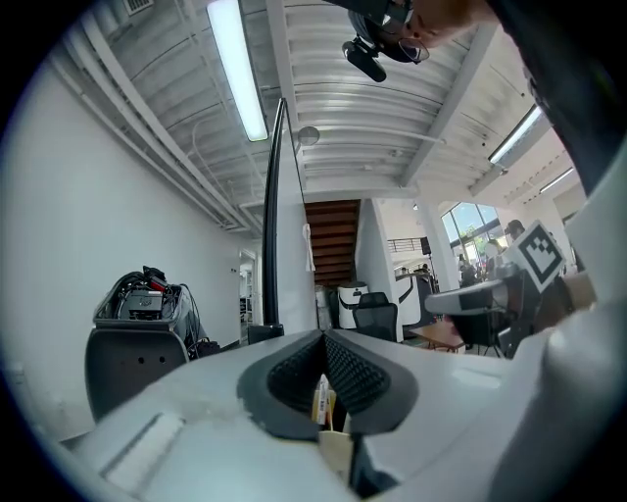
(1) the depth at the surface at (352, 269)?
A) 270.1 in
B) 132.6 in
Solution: B
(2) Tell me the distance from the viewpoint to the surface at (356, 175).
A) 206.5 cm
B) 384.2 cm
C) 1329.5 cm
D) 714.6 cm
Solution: A
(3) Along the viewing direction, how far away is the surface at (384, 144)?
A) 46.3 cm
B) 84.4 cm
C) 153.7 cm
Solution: C
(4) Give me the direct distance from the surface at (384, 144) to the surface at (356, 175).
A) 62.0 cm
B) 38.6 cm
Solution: A
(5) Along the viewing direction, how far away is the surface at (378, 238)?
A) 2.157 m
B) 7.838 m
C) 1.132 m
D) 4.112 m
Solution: A
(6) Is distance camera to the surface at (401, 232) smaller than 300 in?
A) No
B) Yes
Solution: B
